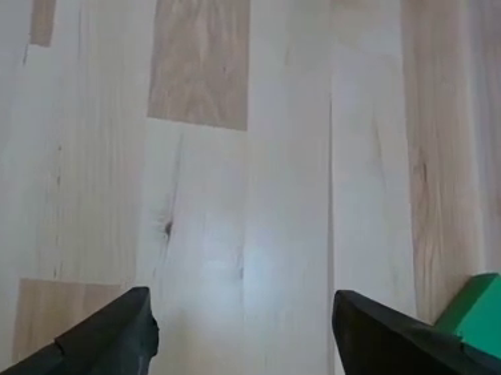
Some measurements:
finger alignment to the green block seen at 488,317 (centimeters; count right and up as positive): 11.7, -5.0
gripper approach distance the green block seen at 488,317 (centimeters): 7.5
